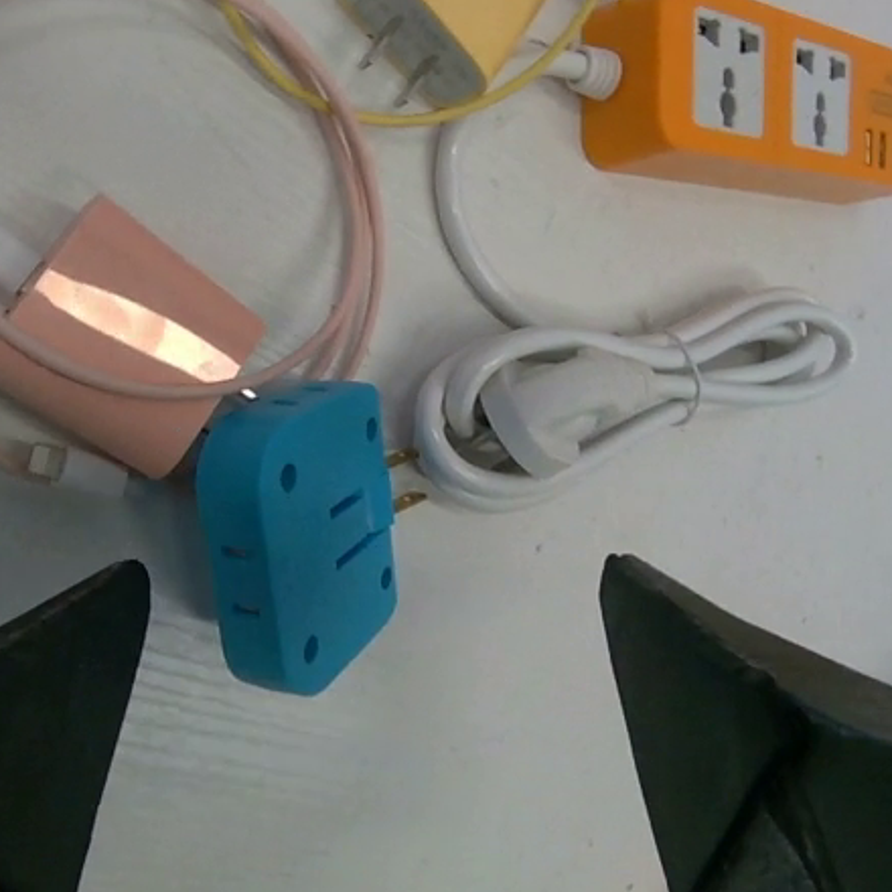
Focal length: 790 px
Input: How far apart are the jaw tips and the blue adapter (inches)? Reply in plain English.
Output: Straight-line range from the fingertips to the blue adapter: 1 inch.
